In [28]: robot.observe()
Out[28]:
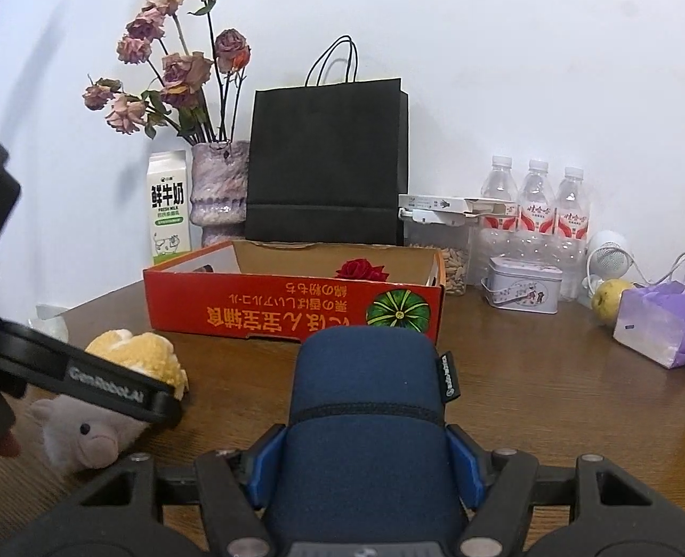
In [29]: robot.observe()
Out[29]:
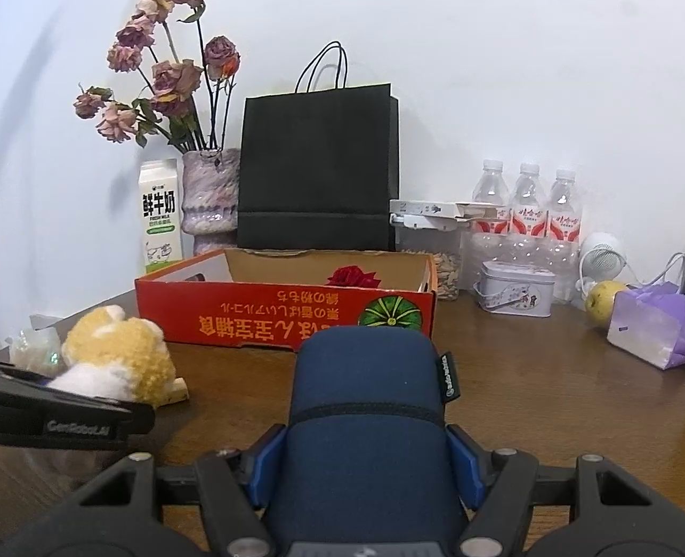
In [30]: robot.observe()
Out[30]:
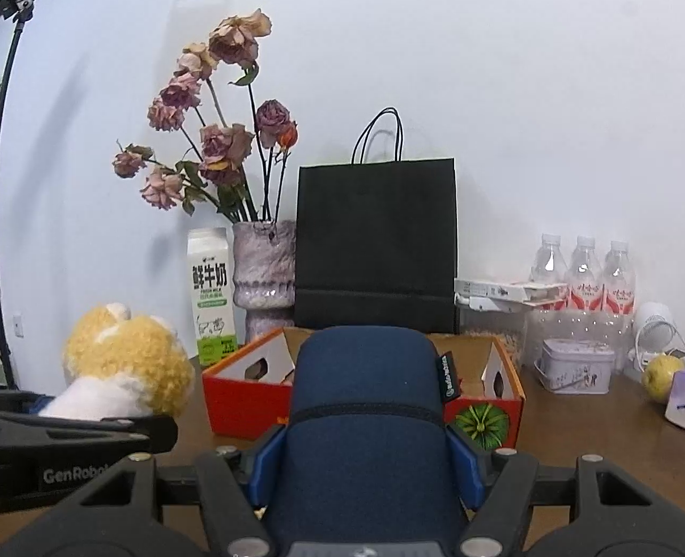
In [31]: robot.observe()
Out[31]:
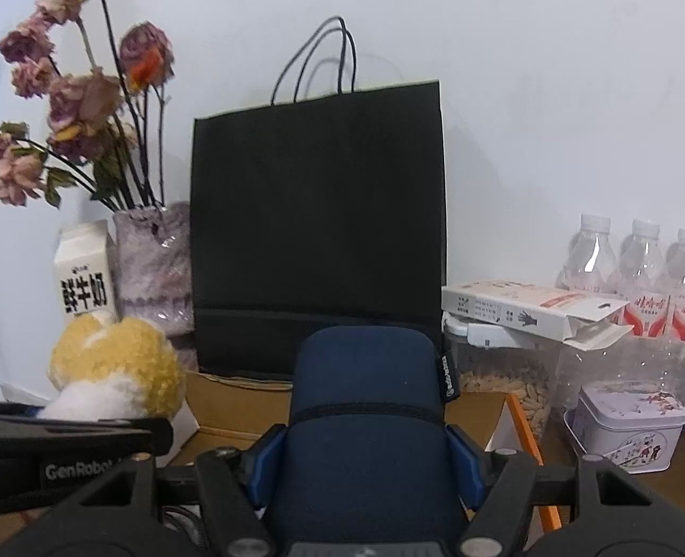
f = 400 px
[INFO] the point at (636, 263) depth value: 0.34 m
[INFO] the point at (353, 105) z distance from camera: 0.32 m
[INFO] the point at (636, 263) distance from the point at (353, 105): 0.33 m
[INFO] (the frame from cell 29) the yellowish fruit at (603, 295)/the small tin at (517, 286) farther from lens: the small tin
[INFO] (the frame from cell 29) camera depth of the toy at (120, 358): 0.20 m
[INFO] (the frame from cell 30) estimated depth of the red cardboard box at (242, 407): 0.39 m
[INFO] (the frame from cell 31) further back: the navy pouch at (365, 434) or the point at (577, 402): the point at (577, 402)
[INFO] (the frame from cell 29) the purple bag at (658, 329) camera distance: 0.34 m
